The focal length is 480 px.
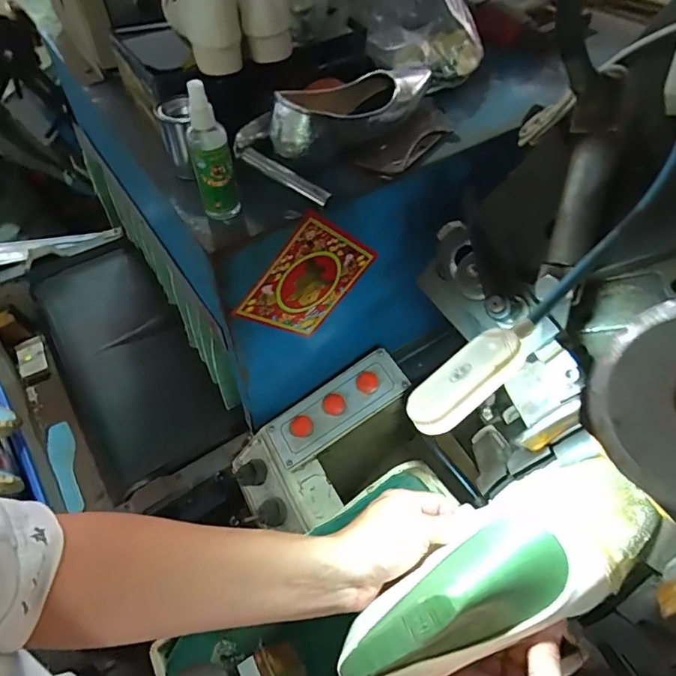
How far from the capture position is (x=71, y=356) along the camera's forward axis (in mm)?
1024

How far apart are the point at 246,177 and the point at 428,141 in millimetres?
240

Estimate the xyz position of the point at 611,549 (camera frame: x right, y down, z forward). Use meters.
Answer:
(0.194, 0.150, 0.344)

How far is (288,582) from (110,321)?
95.2 centimetres

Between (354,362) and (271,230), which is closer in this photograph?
(271,230)

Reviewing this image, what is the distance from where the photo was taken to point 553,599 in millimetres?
349

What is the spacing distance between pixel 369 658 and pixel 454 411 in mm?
199

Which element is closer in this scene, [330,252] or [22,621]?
[22,621]

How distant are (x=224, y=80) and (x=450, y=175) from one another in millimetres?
301

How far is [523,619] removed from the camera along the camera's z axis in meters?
0.353

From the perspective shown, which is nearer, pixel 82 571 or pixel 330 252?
pixel 82 571

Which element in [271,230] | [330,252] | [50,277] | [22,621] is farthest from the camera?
[50,277]

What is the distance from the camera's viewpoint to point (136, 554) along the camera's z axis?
14.31 inches

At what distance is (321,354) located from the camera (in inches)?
29.98

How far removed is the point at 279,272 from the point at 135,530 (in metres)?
0.318

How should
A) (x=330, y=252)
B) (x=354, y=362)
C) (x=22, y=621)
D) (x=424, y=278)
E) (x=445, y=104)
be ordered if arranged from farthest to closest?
(x=354, y=362), (x=445, y=104), (x=330, y=252), (x=424, y=278), (x=22, y=621)

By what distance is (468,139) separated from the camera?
25.13 inches

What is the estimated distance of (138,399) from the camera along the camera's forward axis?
989 mm

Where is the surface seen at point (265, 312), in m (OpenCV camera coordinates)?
(-0.092, -0.032, 0.616)

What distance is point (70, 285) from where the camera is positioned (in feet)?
3.683

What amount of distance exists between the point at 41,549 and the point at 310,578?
19.4 cm

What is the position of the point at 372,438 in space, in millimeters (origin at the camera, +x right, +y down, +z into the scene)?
(59, 170, 813)

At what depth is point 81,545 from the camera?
1.182ft
